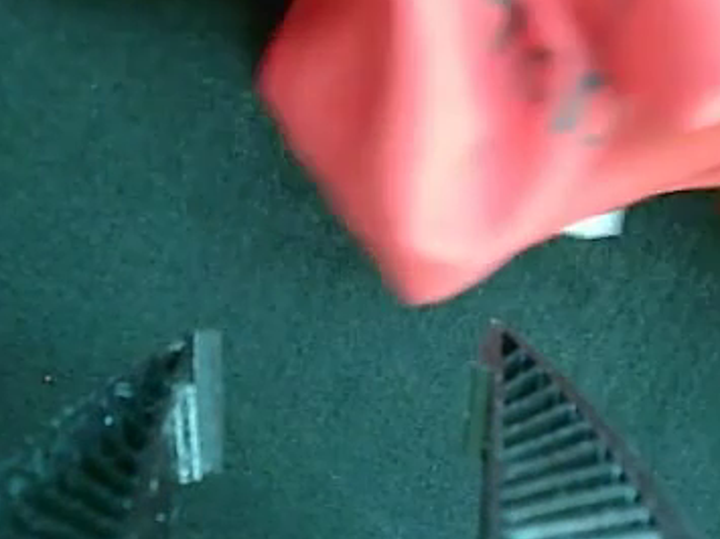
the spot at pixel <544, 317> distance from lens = 7.9 inches
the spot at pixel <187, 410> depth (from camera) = 4.8 inches
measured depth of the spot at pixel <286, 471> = 8.3 inches
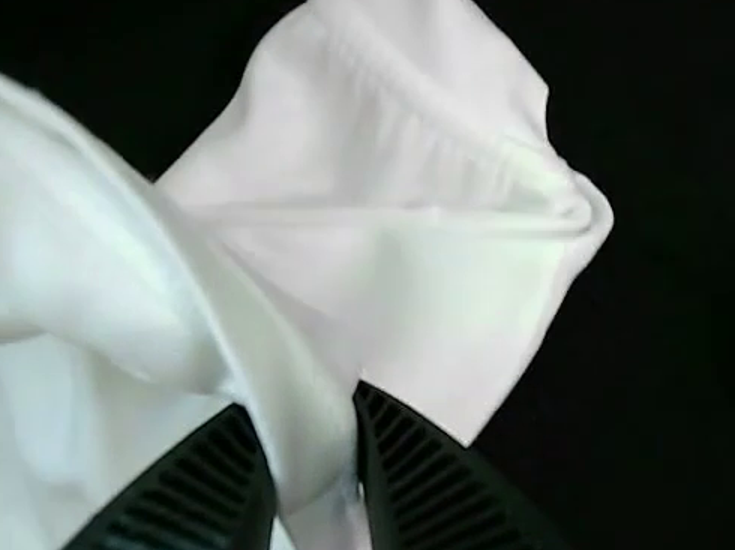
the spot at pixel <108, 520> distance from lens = 3.5 inches
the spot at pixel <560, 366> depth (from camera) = 7.0 inches
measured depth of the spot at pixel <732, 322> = 6.8 inches
